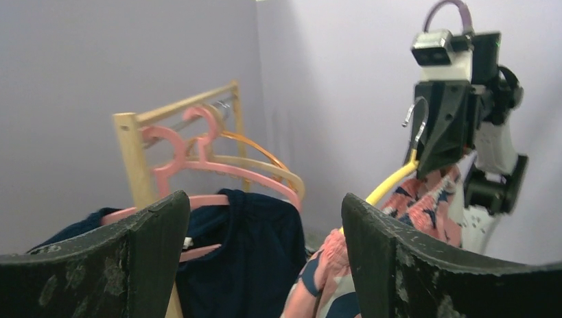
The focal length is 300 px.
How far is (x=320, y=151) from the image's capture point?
1.10m

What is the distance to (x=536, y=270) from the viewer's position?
42 millimetres

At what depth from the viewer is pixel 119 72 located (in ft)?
2.35

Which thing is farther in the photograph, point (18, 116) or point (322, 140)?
point (322, 140)

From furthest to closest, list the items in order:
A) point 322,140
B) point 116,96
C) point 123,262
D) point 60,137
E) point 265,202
point 322,140 > point 116,96 > point 60,137 > point 265,202 > point 123,262

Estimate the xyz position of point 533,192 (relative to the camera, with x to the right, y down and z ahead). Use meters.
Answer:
(0.645, 0.087, 0.755)

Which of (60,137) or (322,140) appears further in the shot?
(322,140)

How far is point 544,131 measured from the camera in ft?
2.33

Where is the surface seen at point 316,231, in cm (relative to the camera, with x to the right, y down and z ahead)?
(14.6, 29.6, 121.1)

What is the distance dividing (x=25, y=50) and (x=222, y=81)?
53.0cm

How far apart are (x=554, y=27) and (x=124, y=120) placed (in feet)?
2.89

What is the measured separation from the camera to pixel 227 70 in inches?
39.68

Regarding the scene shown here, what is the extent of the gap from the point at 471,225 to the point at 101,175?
2.815 feet

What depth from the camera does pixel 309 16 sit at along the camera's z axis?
3.198ft

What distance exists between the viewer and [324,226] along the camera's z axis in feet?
3.89

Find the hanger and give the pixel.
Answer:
[393,183]

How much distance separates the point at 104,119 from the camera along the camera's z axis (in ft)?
2.32

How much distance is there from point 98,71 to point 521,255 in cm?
118.5
